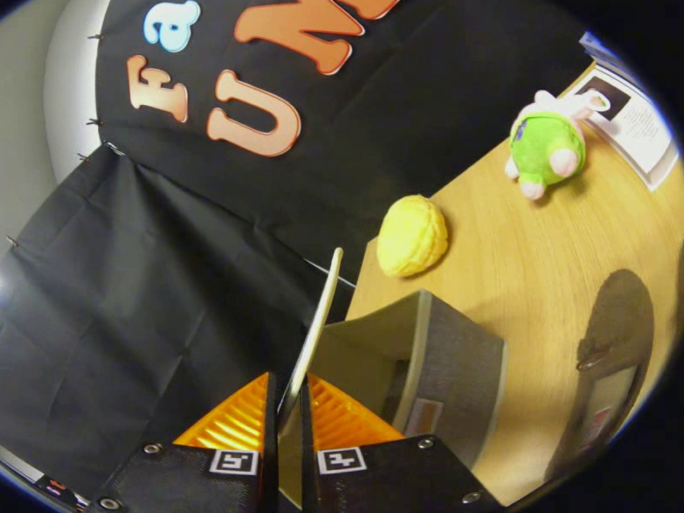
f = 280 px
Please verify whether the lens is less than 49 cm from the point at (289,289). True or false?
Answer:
False
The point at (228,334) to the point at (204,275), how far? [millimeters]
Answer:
271 mm
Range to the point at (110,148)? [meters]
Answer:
0.991 m
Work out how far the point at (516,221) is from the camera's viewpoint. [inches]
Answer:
15.4 in
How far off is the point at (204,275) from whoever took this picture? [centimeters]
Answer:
95.7 cm
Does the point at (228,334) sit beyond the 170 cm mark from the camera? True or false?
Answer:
False
